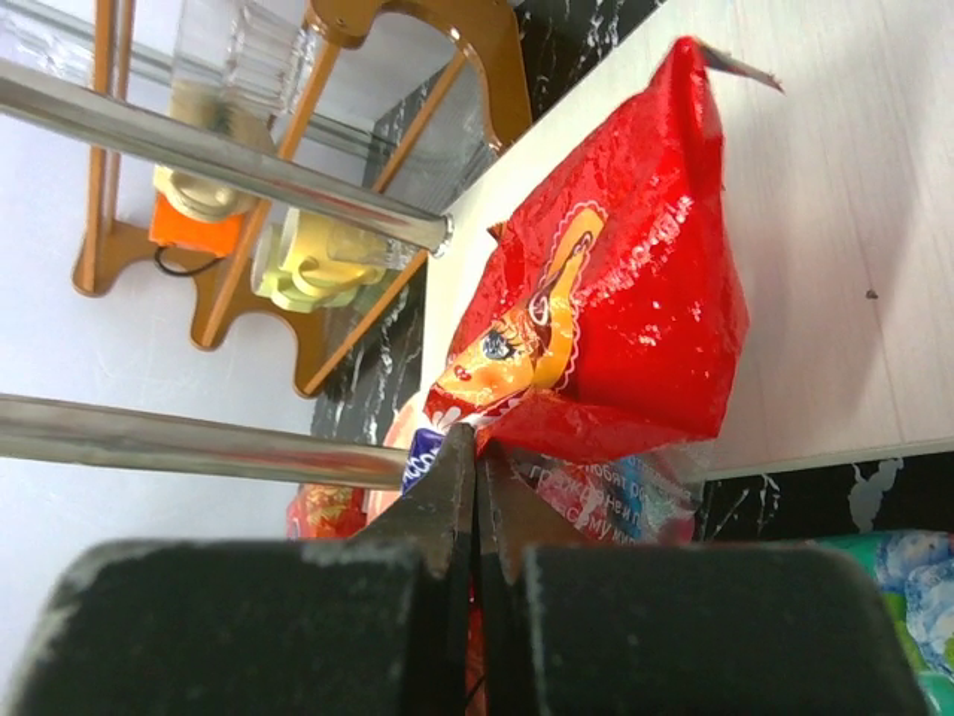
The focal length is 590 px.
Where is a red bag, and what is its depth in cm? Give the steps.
Position in the image: (626, 285)
Edge pixels: (554, 457), (712, 98)
Size in the image = √((712 - 554)² + (457 - 98)²) = 392 px
True size ≈ 7.8 cm
Distance from the camera = focal length × true size / size in the image = 590 × 7.8 / 392 = 11.7 cm
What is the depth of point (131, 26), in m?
0.427
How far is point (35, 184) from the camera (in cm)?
67.7
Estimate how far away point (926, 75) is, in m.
0.151
